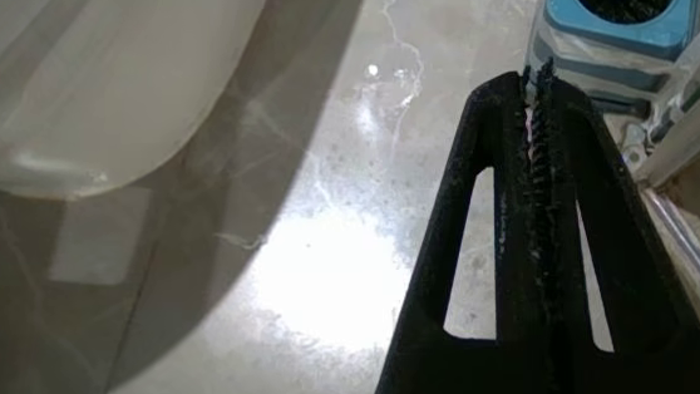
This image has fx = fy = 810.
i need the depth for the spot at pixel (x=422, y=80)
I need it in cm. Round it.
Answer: About 72 cm.
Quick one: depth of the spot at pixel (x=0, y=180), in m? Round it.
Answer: About 0.67 m.
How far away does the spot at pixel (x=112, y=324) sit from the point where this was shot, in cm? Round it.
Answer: About 69 cm.
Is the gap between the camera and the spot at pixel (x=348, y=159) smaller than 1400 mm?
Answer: Yep.
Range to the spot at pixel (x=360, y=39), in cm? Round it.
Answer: About 73 cm.
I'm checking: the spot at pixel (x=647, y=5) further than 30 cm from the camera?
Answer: Yep.
